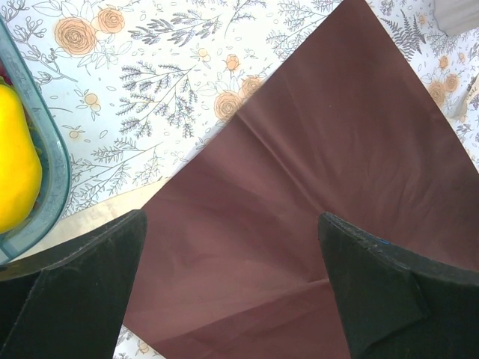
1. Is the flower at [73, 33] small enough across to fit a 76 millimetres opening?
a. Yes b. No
a.
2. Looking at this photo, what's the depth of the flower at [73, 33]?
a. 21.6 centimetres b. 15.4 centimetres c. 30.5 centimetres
c.
